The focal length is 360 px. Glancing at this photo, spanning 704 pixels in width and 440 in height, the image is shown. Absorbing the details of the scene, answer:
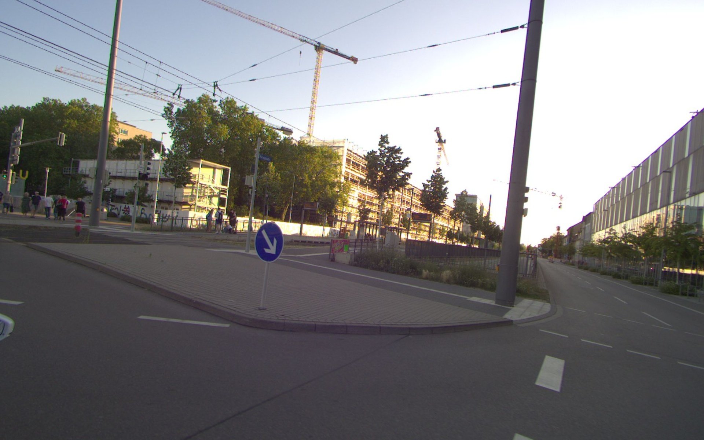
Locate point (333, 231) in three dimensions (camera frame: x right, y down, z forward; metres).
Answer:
(-4.29, 0.37, 76.70)

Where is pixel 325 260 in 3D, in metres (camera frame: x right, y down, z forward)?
(-1.29, 1.34, 16.65)

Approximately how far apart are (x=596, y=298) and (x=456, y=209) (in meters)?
19.7

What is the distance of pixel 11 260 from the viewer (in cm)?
729

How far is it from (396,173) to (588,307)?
32.0ft

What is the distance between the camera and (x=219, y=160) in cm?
5877

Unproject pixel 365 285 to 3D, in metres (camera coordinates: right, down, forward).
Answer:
(0.32, 1.45, 9.86)

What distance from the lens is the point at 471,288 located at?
44.1ft

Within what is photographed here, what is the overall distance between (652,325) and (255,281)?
10.8 metres

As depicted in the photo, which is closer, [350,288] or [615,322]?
[350,288]

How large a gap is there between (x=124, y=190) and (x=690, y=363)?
6442 centimetres

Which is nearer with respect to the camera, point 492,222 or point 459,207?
point 459,207

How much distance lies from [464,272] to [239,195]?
209 feet

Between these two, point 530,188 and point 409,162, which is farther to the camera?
point 409,162

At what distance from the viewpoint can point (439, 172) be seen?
87.5ft

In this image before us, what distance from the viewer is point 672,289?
27.6 metres

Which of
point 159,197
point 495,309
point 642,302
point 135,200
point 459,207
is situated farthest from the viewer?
point 159,197

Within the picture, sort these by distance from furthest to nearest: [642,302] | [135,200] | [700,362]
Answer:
1. [135,200]
2. [642,302]
3. [700,362]

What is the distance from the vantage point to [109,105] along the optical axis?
20841 millimetres

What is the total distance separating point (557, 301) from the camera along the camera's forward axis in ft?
41.8

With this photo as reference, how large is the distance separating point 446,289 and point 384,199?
720 cm

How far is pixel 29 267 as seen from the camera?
6.86 meters

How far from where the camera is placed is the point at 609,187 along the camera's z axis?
252ft
